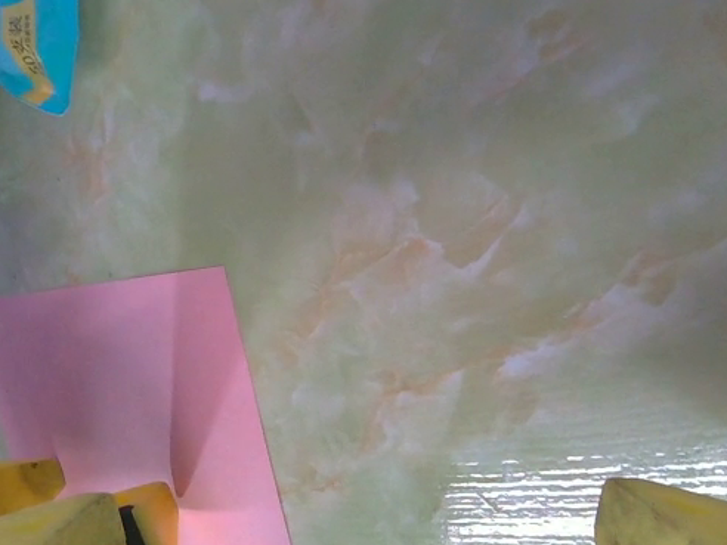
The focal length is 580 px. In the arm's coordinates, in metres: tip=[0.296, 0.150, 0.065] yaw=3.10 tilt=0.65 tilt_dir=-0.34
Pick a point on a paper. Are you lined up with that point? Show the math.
Paper: at (121, 378)
Spot straight below the gripper: (489, 394)
Offset right in the image ≈ -0.146 m
Offset up in the image ≈ -0.029 m, after correcting for the viewing angle (in raw pixels, the point is above the landing spot)
Image right, in the arm's axes = (cos(yaw), sin(yaw)) = (cos(3.10), sin(3.10)) = (-0.999, 0.042)
Image up, in the arm's axes = (-sin(yaw), cos(yaw)) = (-0.042, -0.999)
Move = offset right * image right + offset up * image up = -0.146 * (-0.999, 0.042) + (-0.029) * (-0.042, -0.999) = (0.147, 0.023) m
New position = tip + move = (0.296, 0.150) + (0.147, 0.023) = (0.443, 0.173) m
Distance to move = sqrt(0.147^2 + 0.023^2) = 0.149 m
Lined up (within 0.02 m)? 0.149 >= 0.02, so no
